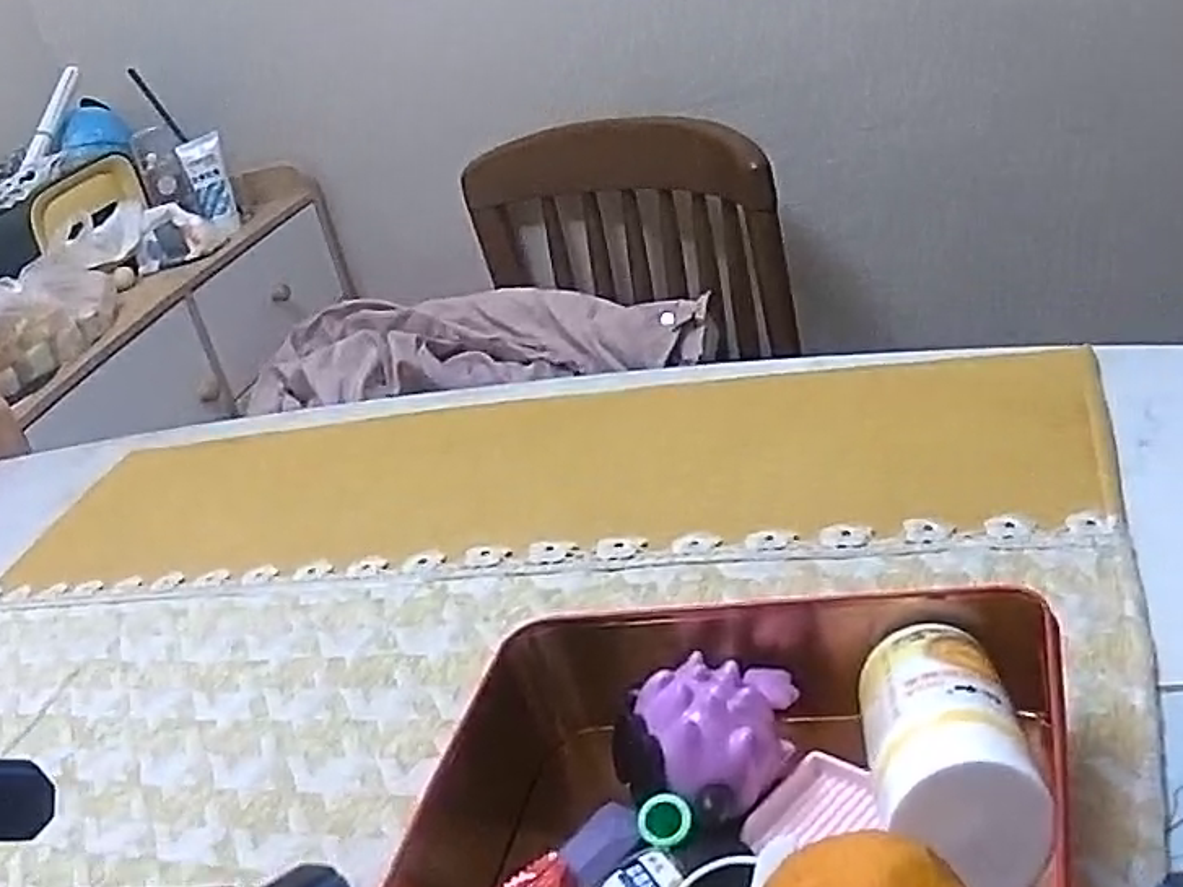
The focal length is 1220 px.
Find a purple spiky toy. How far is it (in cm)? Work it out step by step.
Location: (713, 718)
Edge pixels: (635, 717), (794, 749)
Span in pixels = √((794 - 635)² + (749 - 717)²) = 162 px
True span ≈ 5.1 cm
Depth = focal length × true span / span in pixels = 1220 × 5.1 / 162 = 38.4 cm
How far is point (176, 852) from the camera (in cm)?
44.0
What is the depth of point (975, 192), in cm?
126.0
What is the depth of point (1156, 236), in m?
1.249
